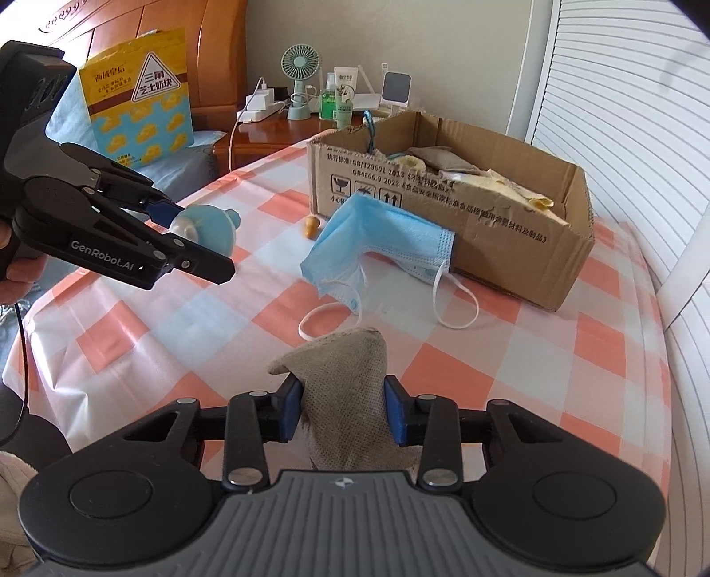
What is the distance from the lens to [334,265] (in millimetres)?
224

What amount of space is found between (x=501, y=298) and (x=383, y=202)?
0.124m

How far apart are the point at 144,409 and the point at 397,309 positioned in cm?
18.9

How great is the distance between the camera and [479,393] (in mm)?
195

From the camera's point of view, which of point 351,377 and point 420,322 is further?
point 420,322

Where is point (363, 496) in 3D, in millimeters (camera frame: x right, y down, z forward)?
(4, 34, 52)

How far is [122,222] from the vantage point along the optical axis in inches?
5.24

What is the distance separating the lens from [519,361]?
0.210 m

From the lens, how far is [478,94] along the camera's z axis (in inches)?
31.24

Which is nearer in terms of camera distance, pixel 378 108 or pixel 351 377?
pixel 351 377

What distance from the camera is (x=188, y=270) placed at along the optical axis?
0.167m

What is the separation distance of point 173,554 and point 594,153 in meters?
0.777

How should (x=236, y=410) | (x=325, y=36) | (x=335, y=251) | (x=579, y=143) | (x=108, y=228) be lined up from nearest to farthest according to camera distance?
(x=236, y=410), (x=108, y=228), (x=335, y=251), (x=579, y=143), (x=325, y=36)

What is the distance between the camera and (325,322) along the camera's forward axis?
9.14 inches

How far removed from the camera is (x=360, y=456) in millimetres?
121

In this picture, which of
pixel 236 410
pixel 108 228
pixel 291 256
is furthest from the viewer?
pixel 291 256

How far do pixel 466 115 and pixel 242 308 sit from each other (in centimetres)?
96.2

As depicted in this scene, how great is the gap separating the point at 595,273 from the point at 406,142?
309 millimetres

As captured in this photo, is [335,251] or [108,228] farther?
[335,251]

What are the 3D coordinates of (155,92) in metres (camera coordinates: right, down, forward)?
(-0.418, -0.472, 0.535)

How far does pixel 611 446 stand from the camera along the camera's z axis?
0.155m

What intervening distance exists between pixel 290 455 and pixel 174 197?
2.012ft

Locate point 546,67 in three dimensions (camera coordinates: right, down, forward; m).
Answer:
(0.575, -0.675, 0.625)
